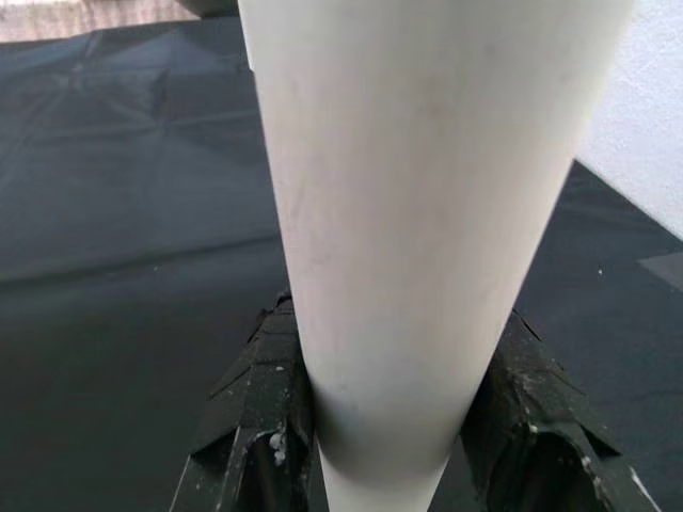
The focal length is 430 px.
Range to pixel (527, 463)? Approx. 6.2 centimeters
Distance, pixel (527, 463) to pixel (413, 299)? Approx. 3.2 centimeters
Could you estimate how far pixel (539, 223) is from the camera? Approx. 5.4 centimeters
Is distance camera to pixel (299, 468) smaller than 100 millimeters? Yes
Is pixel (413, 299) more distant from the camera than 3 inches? No
